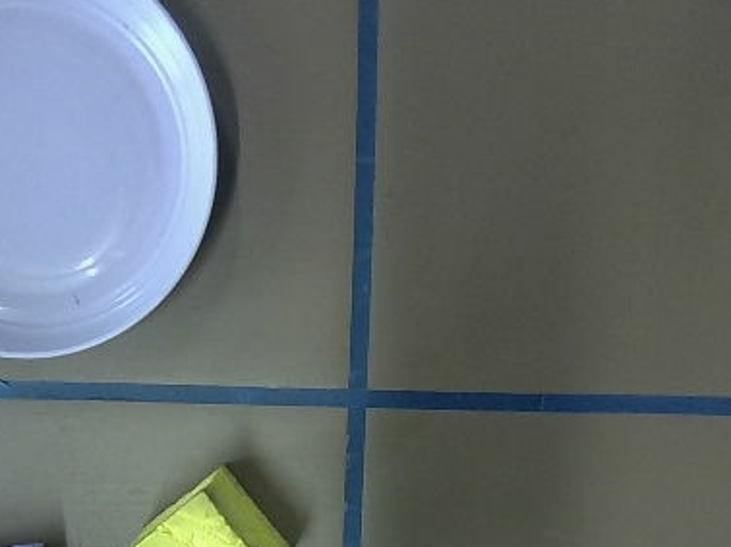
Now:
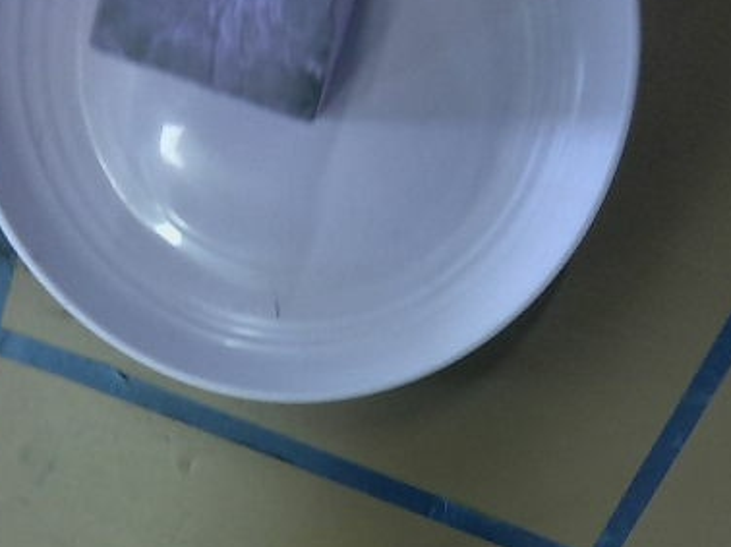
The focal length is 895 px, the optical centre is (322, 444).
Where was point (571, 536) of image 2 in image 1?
[331, 380]
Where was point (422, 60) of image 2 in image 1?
[99, 120]
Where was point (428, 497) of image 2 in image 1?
[227, 389]
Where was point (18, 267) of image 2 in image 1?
out of view
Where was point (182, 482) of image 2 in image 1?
[68, 439]
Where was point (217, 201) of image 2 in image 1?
[16, 249]
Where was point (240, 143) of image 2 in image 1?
[16, 209]
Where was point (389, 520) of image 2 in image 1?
[209, 415]
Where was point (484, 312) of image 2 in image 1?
[189, 246]
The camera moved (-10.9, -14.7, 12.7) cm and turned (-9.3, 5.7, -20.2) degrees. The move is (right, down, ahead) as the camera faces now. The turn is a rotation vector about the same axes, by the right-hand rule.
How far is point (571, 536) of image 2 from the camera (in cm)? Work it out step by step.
Match in image 1: (331, 380)
Lens distortion: small
Without the rotation = (331, 380) rotated by (9.3, -5.7, 20.2) degrees = (291, 225)
Shift in y = 225 − 536 = -311 px
Pixels from centre = 225 − 444 = -219 px
Depth = (focal length × move down − pixels from centre × move ahead) ÷ shift = (895 × (-14.7) − (-219) × 12.7) ÷ (-311) = (-13156.5 − (-2781.3)) ÷ (-311) = -10375.2 ÷ (-311) = 33.4 cm
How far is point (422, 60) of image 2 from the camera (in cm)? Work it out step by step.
Match in image 1: (99, 120)
Lens distortion: small
Without the rotation = (99, 120) rotated by (9.3, -5.7, 20.2) degrees = (149, -147)
Shift in x = 149 − 422 = -273 px
Pixels from centre = 149 − 322 = -173 px
Depth = (focal length × move right − pixels from centre × move ahead) ÷ shift = (895 × (-10.9) − (-173) × 12.7) ÷ (-273) = (-9755.5 − (-2197.1)) ÷ (-273) = -7558.4 ÷ (-273) = 27.7 cm
